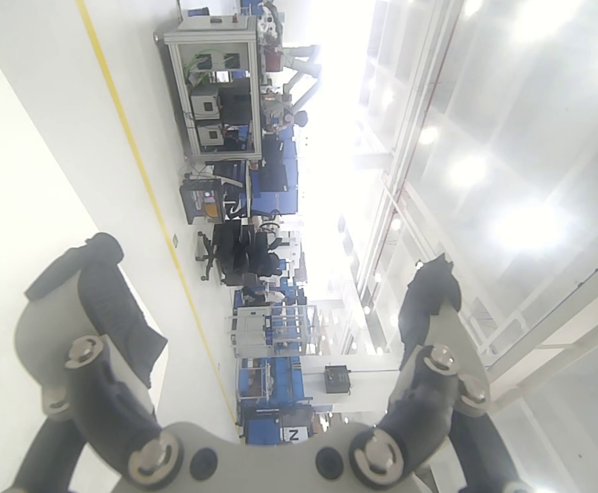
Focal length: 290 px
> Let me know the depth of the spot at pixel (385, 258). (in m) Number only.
7.867
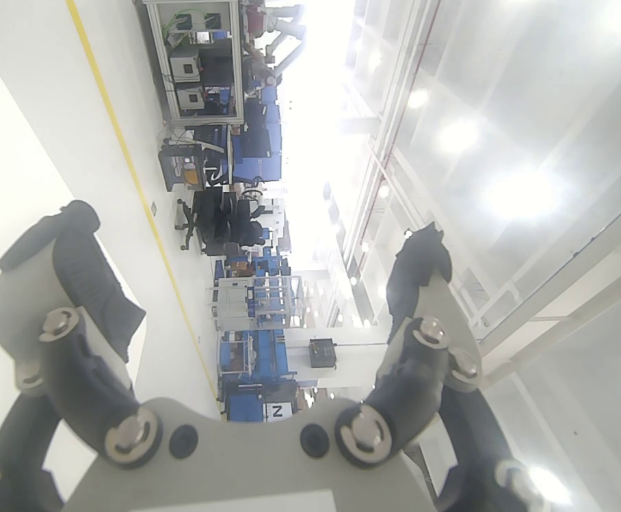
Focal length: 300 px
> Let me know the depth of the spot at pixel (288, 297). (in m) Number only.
6.728
